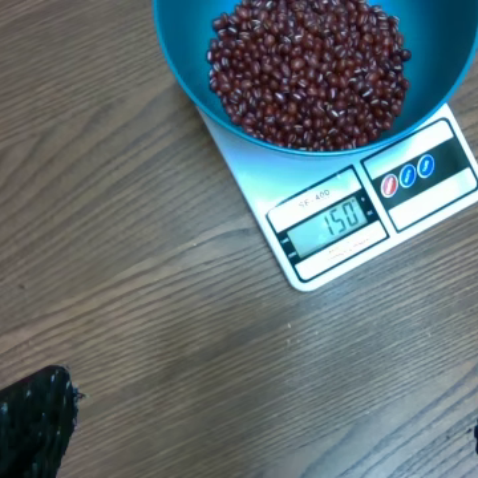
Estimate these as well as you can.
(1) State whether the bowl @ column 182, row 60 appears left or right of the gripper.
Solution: left
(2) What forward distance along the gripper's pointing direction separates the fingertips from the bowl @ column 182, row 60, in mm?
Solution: 181 millimetres
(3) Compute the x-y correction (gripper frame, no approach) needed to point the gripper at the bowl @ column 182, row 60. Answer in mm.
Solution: 55 millimetres to the left, 57 millimetres up
